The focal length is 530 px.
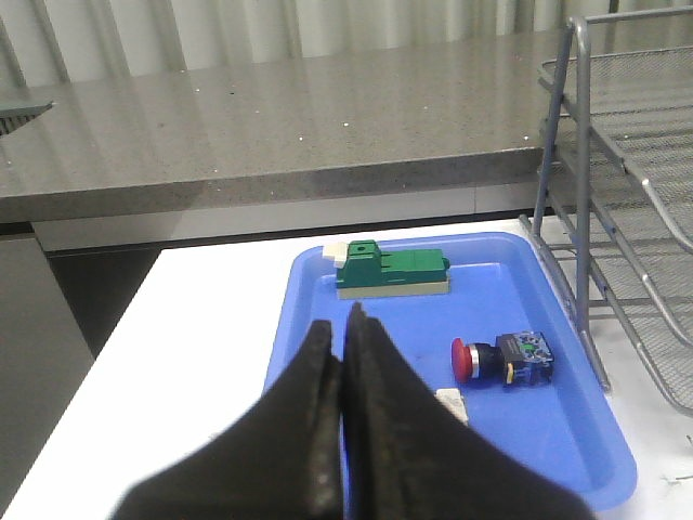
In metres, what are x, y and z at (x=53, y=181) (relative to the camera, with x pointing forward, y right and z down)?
(0.702, -0.382, -0.074)

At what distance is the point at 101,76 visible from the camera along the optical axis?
4.016ft

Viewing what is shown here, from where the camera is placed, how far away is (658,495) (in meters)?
0.351

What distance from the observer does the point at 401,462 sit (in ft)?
0.202

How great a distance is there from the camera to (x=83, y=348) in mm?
803

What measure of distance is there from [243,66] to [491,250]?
78.7 cm

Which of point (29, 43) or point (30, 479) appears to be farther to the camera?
point (29, 43)

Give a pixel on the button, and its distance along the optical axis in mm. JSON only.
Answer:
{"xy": [504, 359], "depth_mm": 428}

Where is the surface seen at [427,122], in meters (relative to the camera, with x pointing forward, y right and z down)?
(0.730, 0.109, -0.157)

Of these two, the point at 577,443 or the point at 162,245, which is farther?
the point at 162,245

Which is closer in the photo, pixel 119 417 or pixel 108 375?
pixel 119 417

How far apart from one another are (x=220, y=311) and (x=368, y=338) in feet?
1.635

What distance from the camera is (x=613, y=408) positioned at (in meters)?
0.413

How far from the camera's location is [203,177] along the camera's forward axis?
66.0cm

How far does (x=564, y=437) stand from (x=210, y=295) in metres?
0.385

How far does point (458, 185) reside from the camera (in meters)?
0.650

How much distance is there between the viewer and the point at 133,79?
3.831 feet

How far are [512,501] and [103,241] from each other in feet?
2.426
